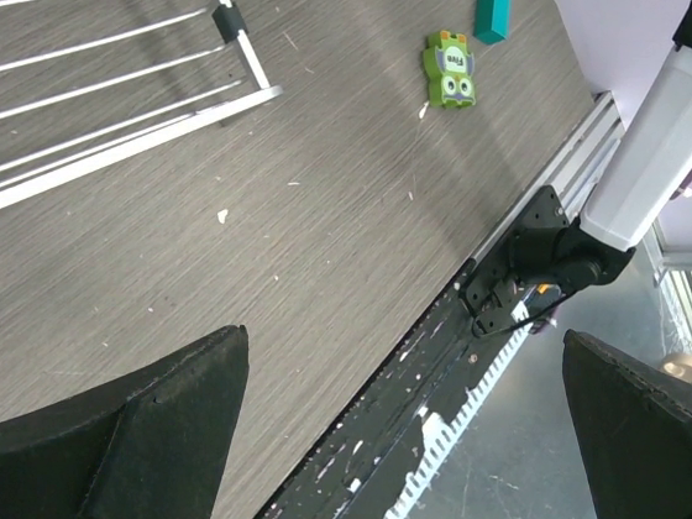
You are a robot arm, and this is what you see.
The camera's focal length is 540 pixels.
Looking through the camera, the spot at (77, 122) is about 35.6 centimetres away.
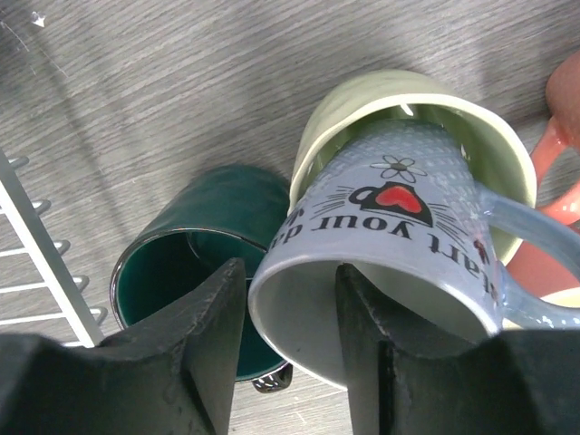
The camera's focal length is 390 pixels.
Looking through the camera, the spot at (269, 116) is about 21.6 centimetres away.
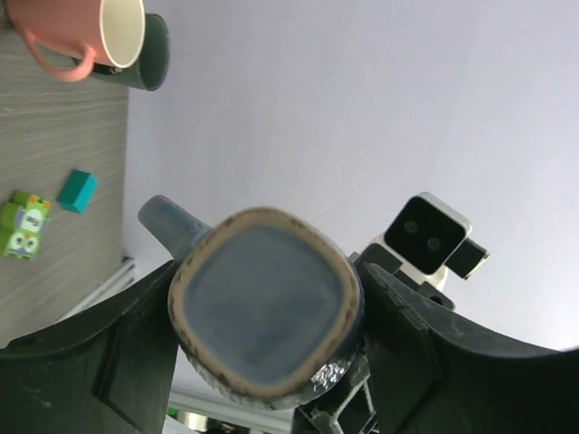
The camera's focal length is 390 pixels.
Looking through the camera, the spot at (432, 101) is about 59.2 centimetres away.
